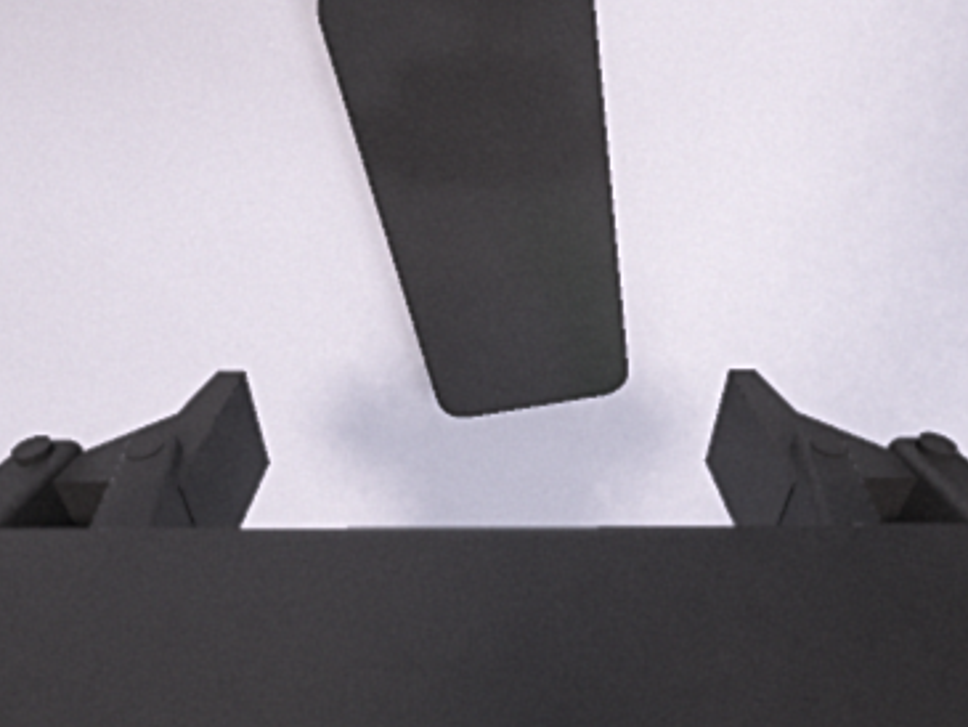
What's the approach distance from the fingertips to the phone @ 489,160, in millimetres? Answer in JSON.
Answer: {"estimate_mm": 90}
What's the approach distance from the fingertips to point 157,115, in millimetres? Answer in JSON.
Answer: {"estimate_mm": 98}
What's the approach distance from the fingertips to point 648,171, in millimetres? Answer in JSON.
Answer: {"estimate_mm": 99}
